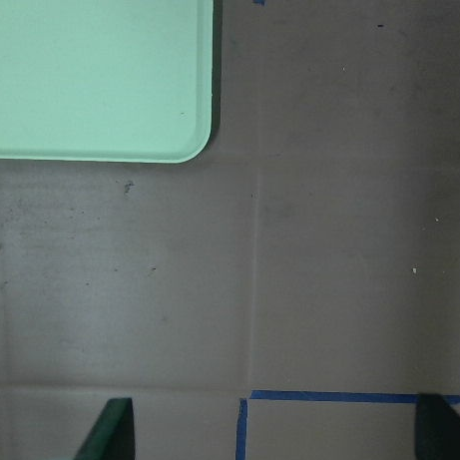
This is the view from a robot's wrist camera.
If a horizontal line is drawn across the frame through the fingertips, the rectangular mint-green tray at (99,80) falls above it.
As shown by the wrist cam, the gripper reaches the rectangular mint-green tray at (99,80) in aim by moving up.
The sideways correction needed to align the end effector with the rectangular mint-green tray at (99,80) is 13.8 centimeters left.
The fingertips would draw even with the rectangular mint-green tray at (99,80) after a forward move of 27.1 centimeters.
